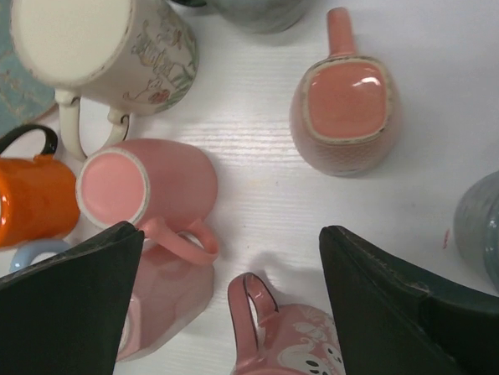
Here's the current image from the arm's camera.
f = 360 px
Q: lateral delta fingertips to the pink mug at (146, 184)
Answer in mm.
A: Left: 56mm.
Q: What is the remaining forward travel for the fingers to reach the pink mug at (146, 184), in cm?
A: About 7cm.
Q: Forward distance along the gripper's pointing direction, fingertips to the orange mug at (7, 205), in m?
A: About 0.09m.
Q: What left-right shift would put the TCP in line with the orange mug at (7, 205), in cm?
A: Left: 18cm.
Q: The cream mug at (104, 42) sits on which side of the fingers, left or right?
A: Left.
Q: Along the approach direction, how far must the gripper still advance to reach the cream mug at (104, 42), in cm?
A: About 14cm.
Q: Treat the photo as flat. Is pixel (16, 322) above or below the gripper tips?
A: Below.
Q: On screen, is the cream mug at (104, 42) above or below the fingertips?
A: Above.
